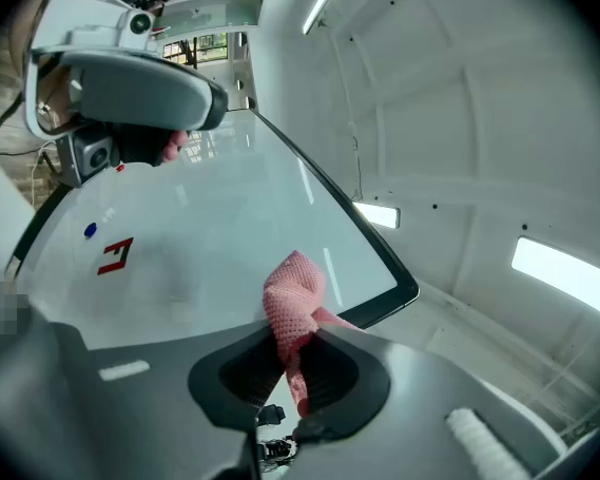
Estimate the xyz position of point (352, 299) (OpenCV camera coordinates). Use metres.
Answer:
(0.045, 0.050, 0.129)

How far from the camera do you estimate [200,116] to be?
6.1 cm

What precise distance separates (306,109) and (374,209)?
9.802 ft

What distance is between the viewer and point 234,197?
20.7 cm

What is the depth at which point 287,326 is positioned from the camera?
0.083 meters

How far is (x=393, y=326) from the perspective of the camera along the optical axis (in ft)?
7.722

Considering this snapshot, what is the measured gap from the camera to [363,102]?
2186mm

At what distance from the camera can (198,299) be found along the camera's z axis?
11.8 centimetres

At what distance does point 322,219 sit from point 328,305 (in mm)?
100

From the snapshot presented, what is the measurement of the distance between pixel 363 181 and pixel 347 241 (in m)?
3.029

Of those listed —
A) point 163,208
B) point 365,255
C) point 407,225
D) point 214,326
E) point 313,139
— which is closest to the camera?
point 214,326

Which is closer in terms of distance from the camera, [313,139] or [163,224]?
[163,224]

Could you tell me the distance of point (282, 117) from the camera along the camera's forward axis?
303.1 centimetres

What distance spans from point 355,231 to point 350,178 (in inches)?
130.64

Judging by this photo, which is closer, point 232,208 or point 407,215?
point 232,208

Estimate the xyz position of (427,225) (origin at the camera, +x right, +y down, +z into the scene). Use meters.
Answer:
(1.681, -0.195, 1.798)

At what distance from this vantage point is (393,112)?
1778mm
